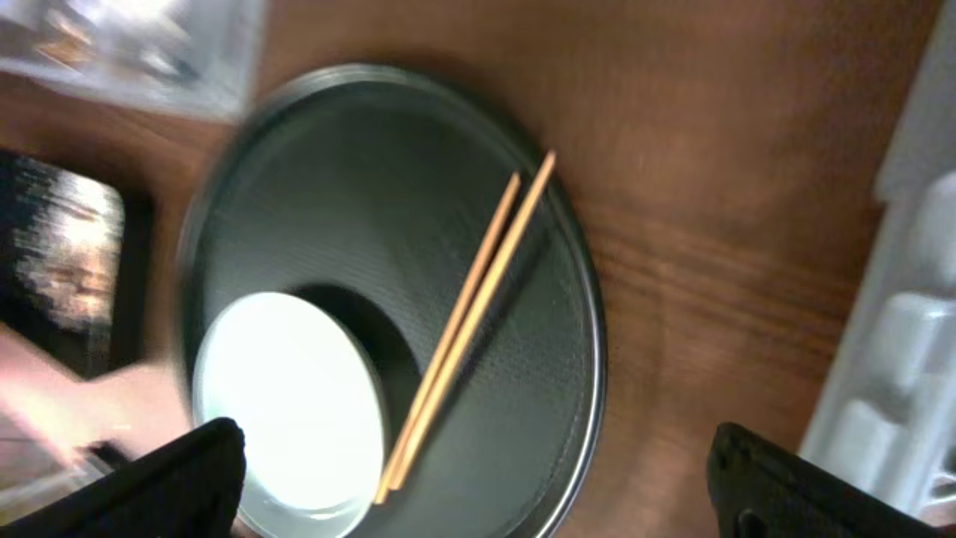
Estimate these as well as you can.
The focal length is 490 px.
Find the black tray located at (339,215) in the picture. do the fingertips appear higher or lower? lower
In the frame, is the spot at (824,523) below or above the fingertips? below
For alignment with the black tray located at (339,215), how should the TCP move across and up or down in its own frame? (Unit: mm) left by 98 millimeters, then down by 40 millimeters
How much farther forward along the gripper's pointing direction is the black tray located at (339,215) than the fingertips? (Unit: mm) 261 millimeters
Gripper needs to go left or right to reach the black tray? left
